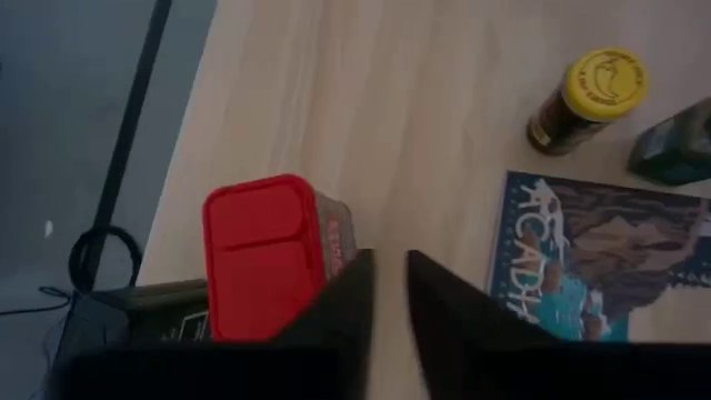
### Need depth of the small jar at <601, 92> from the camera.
23.8 cm.

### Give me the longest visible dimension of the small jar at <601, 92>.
10.7 cm.

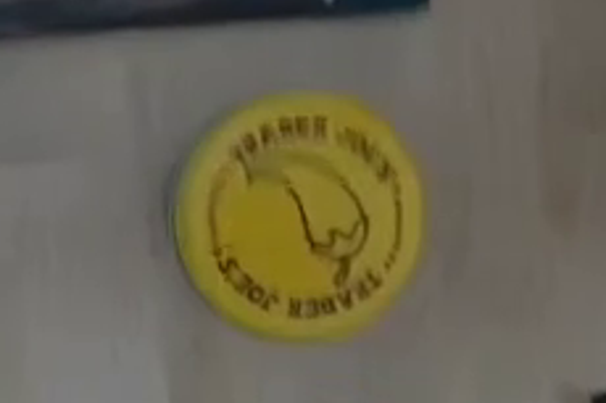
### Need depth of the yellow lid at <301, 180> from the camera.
25.7 cm.

